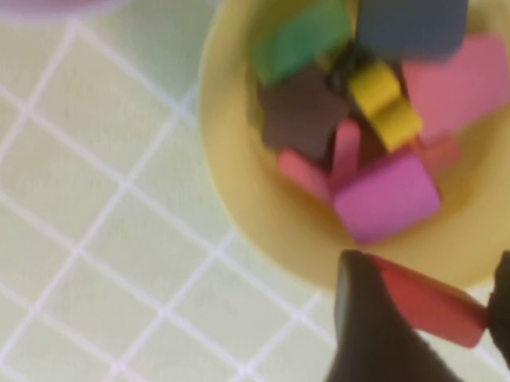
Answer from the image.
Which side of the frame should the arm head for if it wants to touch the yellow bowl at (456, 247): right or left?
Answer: Right.
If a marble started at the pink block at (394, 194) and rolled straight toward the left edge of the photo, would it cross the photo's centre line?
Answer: Yes.
